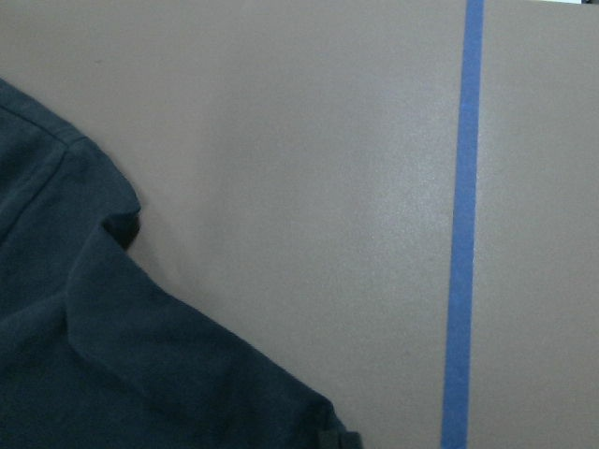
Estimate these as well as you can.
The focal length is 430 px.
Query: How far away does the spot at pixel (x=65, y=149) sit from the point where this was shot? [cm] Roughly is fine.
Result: 22
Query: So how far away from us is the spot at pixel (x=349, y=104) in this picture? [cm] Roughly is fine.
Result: 24
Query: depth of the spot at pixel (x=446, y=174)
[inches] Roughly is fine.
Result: 9
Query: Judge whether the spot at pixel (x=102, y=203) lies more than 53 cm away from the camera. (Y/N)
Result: N
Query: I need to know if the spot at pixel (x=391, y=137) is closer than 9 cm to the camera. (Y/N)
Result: N
